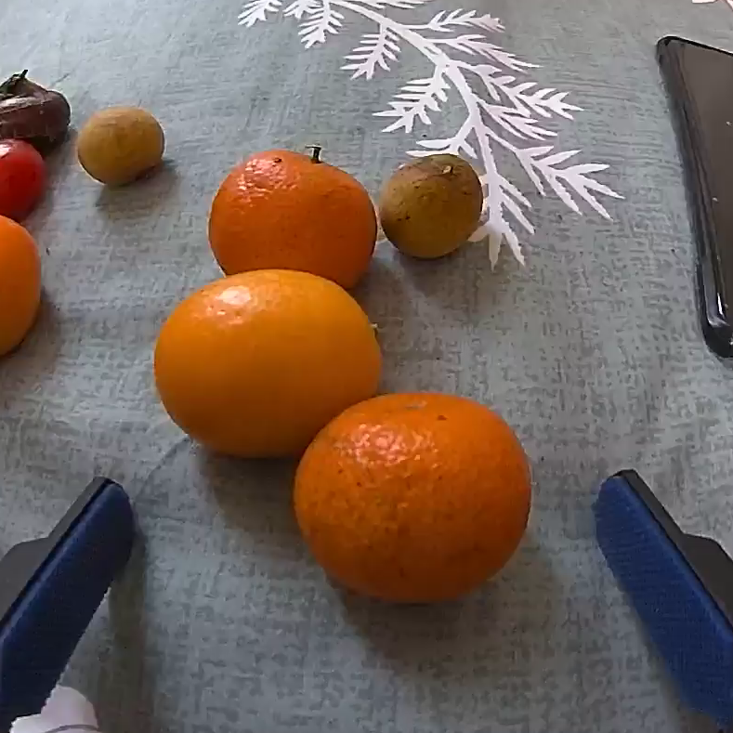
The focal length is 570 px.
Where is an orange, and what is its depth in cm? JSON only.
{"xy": [256, 361], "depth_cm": 9.9}
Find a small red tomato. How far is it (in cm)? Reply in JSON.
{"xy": [4, 181], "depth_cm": 15.9}
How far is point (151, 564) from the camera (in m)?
0.102
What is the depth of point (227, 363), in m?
0.099
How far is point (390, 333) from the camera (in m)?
0.135
